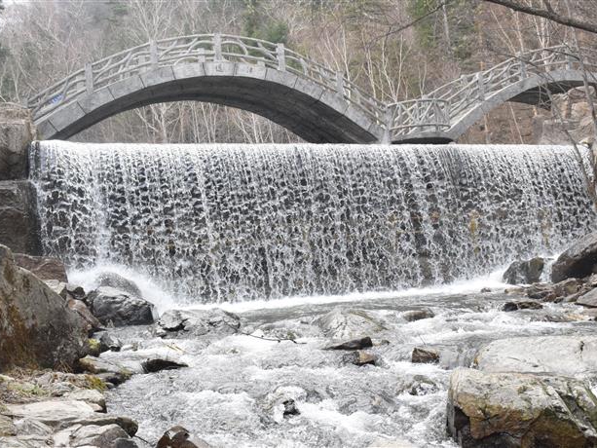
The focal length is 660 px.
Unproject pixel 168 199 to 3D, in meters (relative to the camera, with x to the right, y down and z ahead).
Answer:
(-2.74, -0.53, 14.04)

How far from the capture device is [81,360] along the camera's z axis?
6262 millimetres

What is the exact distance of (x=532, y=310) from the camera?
9.88 metres

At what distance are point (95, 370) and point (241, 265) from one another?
7.72 m

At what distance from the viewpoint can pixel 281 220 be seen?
48.2 ft

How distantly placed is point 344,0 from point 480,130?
24.4 meters

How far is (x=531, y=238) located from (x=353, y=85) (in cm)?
744

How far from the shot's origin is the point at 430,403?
5408 millimetres

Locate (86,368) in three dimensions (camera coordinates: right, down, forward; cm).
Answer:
(-199, 136, 623)

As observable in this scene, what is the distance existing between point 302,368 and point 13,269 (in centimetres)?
288

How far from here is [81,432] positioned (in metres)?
3.90

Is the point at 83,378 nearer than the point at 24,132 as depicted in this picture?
Yes

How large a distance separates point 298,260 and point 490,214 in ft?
18.0

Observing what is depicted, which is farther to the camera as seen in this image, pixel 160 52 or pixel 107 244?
pixel 160 52

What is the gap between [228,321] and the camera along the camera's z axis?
363 inches

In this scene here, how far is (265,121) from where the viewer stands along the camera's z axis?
3575 centimetres

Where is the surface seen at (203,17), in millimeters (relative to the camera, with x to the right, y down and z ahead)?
(-6053, -13127, 42045)

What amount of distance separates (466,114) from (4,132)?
14.9 meters

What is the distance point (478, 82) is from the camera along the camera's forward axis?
23.0 meters

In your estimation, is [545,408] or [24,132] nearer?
[545,408]

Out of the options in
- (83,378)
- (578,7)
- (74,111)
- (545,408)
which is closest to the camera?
(545,408)

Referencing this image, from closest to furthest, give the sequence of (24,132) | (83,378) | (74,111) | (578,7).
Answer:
(83,378) < (578,7) < (24,132) < (74,111)

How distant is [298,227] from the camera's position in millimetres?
14766
